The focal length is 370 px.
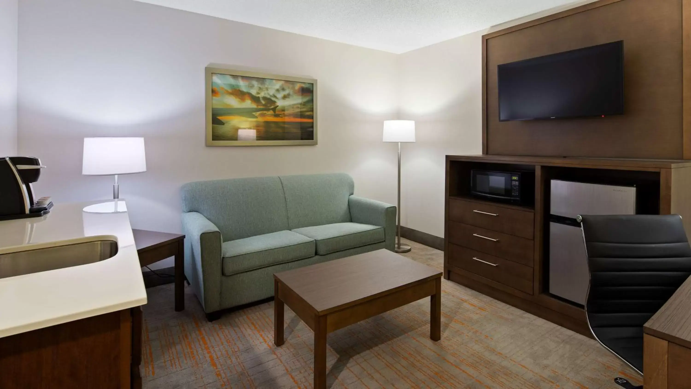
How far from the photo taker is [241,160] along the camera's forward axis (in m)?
3.54

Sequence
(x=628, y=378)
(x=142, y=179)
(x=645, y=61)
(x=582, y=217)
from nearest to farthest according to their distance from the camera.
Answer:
1. (x=582, y=217)
2. (x=628, y=378)
3. (x=645, y=61)
4. (x=142, y=179)

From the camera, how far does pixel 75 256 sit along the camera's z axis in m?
1.45

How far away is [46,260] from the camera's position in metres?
1.39

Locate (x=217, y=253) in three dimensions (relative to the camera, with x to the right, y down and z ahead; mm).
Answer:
(-868, 400, 2520)

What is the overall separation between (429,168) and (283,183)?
1.71 meters

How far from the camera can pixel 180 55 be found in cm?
313

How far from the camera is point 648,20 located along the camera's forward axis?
245cm

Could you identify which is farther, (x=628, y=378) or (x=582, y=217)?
(x=628, y=378)

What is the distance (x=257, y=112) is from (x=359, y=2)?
1352 mm

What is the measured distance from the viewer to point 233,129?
3.45 meters

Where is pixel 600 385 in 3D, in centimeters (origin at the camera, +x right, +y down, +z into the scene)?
(128, 96, 186)

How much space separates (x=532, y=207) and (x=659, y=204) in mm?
735

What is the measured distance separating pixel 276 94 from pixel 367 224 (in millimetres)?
1568

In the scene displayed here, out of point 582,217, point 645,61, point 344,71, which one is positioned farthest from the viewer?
point 344,71

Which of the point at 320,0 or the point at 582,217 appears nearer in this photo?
the point at 582,217

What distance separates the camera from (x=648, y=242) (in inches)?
60.3

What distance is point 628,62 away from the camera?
254cm

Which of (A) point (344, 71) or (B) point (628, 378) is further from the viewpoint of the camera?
(A) point (344, 71)

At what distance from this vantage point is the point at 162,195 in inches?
123

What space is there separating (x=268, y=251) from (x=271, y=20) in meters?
2.09

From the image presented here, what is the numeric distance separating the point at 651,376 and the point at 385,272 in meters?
1.46

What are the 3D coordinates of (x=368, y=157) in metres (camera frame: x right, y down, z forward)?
(0.27, -0.44, 4.43)
